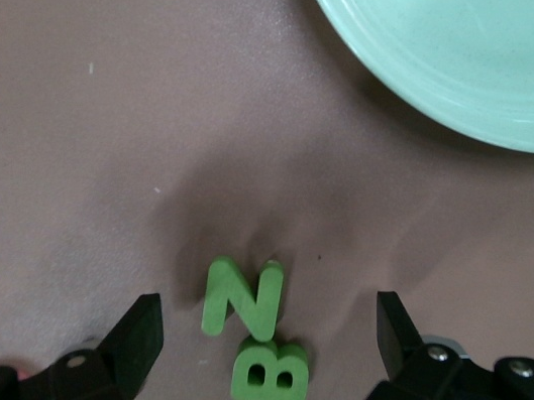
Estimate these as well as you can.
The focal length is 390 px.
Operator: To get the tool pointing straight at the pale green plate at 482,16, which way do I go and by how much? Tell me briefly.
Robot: 8.3 cm right and 11.6 cm up should do it.
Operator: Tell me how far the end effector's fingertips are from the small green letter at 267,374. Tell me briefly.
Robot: It measures 2.9 cm.
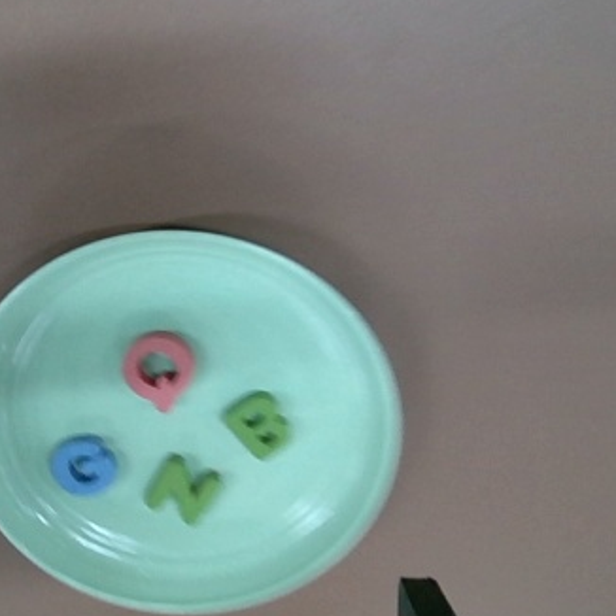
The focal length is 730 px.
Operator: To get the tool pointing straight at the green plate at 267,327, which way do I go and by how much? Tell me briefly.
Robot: 2.9 cm right and 3.9 cm up should do it.
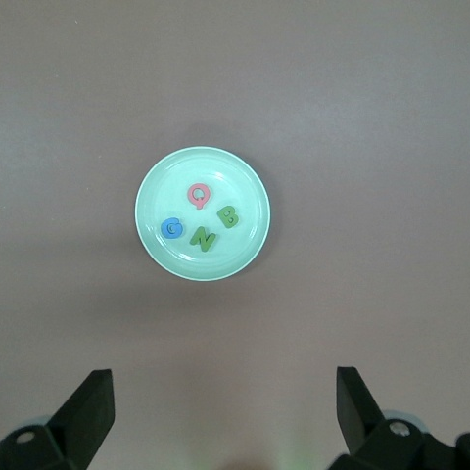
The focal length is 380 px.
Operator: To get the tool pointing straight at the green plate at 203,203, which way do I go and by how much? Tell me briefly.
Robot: 5.6 cm left and 6.2 cm up should do it.
